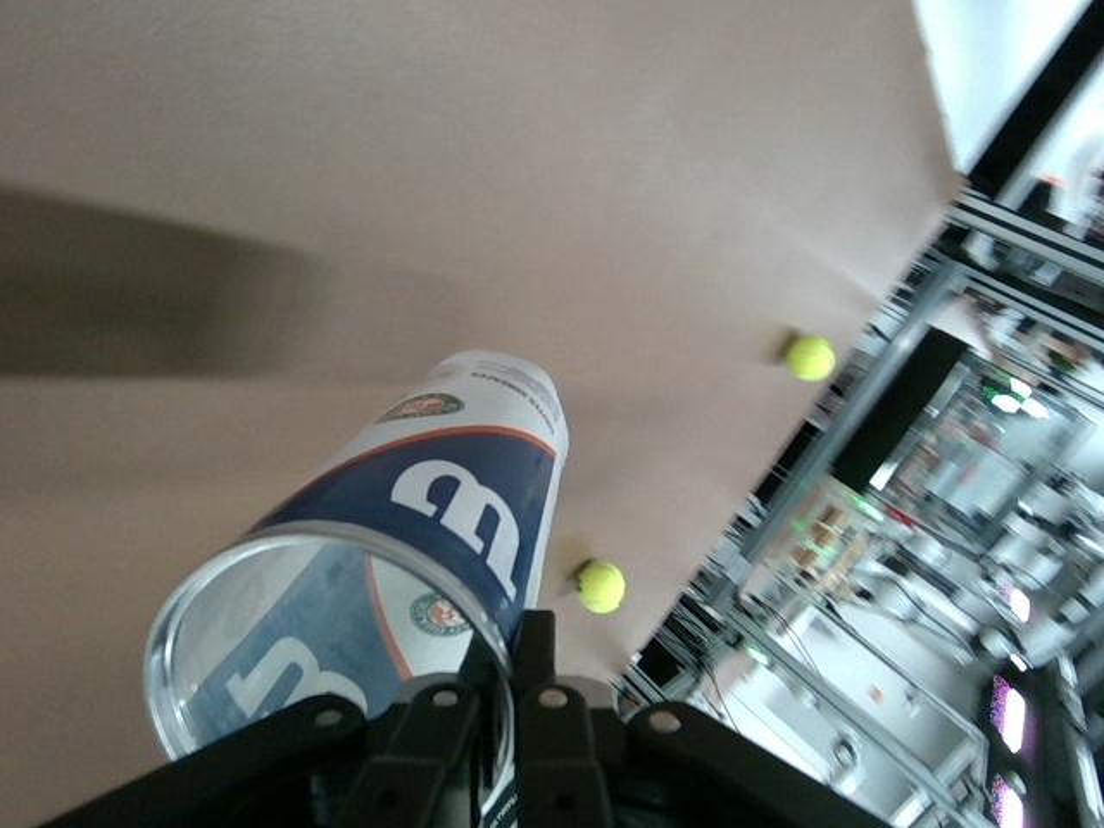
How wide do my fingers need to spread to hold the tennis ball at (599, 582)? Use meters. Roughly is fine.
Approximately 0.07 meters.
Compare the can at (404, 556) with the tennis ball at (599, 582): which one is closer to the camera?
The can is nearer the lens.
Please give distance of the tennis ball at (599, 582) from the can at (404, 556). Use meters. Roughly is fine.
Best guess: 0.77 meters.
